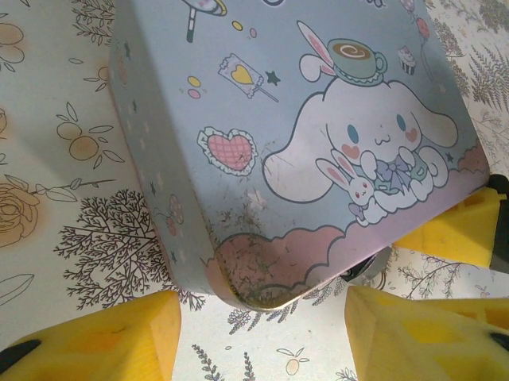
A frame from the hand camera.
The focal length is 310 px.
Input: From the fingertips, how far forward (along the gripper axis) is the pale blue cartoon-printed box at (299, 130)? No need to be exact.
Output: roughly 0.04 metres
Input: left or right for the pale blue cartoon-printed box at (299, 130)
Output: right
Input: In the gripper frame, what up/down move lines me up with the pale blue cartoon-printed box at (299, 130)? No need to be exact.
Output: 0.04 metres up
